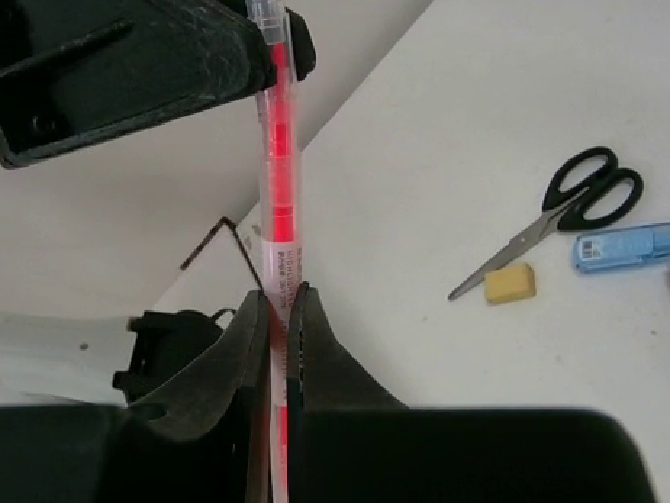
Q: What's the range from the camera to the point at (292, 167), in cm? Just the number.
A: 12.8
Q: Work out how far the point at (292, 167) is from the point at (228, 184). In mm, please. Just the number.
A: 610
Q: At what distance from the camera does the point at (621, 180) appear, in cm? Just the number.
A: 39.3
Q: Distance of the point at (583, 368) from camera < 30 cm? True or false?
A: False
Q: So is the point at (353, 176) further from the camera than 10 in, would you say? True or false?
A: True
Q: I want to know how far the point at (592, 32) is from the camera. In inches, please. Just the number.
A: 18.6
